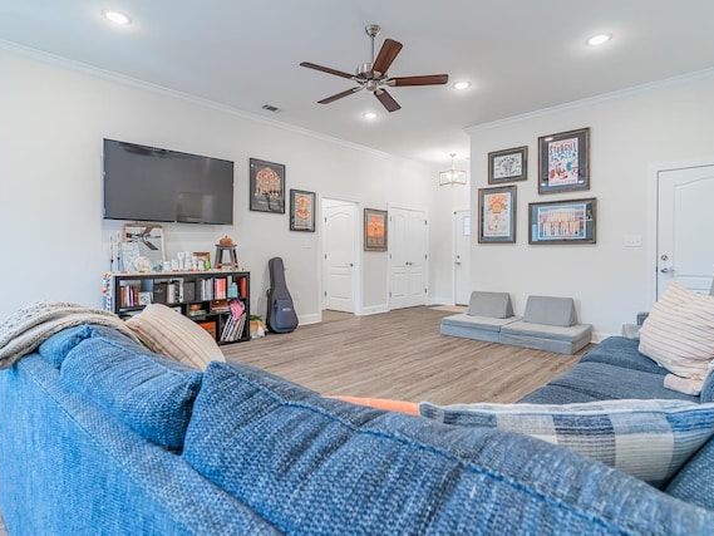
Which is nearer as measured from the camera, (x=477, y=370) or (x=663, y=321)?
(x=663, y=321)

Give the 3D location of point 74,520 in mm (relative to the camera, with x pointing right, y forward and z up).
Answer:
(-595, 830, -533)

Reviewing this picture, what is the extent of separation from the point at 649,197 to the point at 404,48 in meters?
3.15

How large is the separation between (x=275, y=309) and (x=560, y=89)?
14.2ft

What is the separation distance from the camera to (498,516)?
1.12 ft

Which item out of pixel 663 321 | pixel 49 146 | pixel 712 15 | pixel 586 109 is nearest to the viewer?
pixel 663 321

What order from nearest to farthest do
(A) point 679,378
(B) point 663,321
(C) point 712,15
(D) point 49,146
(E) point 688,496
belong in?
1. (E) point 688,496
2. (A) point 679,378
3. (B) point 663,321
4. (C) point 712,15
5. (D) point 49,146

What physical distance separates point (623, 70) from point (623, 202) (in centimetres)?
140

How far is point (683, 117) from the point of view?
154 inches

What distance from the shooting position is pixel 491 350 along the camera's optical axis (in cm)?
413

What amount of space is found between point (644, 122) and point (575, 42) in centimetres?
162

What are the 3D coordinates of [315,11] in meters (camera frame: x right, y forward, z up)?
(-0.31, 2.94, 1.96)

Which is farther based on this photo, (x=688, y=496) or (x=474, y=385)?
(x=474, y=385)

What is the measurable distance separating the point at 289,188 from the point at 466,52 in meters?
3.03

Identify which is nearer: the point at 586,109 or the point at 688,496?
the point at 688,496

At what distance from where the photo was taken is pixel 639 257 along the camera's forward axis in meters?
4.18

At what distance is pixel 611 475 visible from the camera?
365 millimetres

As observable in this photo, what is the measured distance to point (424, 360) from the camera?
3798 millimetres

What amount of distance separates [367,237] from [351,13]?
4017 millimetres

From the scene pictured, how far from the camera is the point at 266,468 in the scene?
0.50m

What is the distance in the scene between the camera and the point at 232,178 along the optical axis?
4850mm

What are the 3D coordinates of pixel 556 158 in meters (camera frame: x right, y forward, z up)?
(2.53, 4.73, 1.38)

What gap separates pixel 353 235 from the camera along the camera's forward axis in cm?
674
